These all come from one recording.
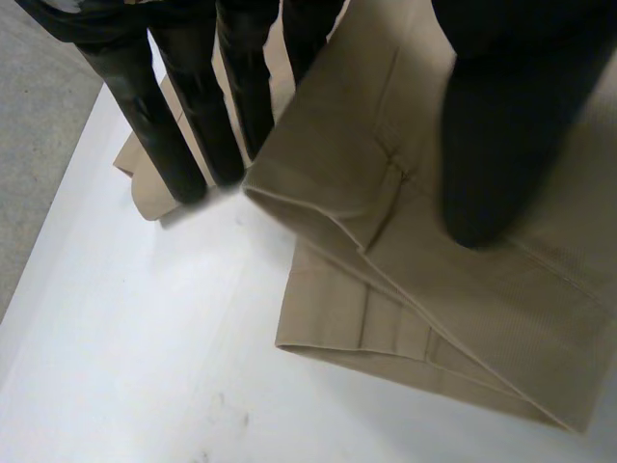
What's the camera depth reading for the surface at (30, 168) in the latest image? Looks like 59.1 centimeters.
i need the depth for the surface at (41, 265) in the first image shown Roughly 55.1 centimeters from the viewpoint.
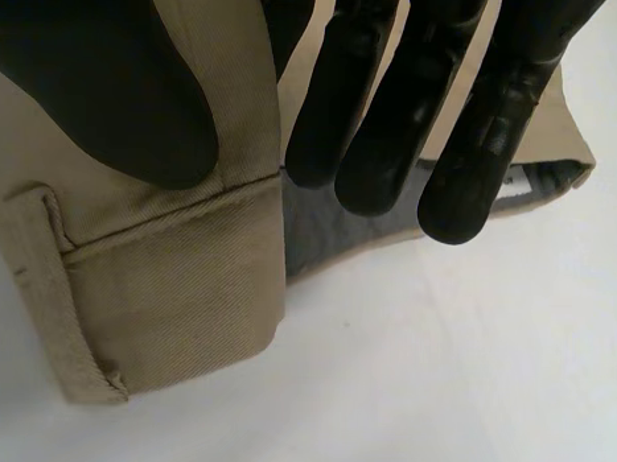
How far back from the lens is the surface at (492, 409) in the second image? Estimated at 24.3 centimeters.
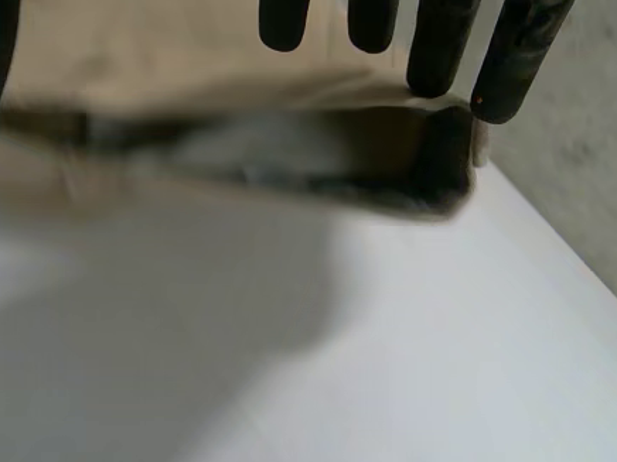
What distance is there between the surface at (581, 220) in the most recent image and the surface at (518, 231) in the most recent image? It's about 10.3 centimeters.
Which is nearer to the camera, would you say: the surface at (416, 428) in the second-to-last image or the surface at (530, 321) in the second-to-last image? The surface at (416, 428) in the second-to-last image.
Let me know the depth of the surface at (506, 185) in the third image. Roughly 63.6 centimeters from the viewpoint.
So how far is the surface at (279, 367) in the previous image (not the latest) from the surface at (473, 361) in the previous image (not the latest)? 10.5 centimeters or so.
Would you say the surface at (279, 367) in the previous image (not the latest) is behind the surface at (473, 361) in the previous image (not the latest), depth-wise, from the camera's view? no
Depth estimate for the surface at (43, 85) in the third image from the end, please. Somewhere near 57.9 centimeters.
